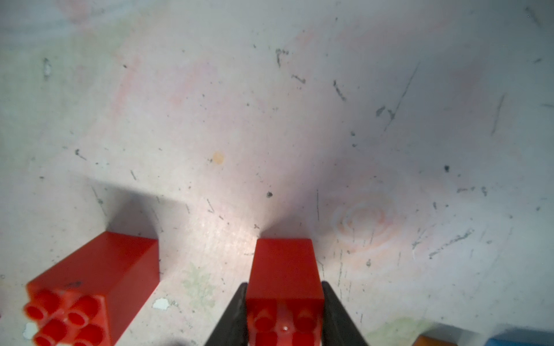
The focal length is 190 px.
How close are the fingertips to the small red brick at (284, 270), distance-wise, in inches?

The small red brick at (284, 270) lies roughly 0.4 inches from the fingertips.

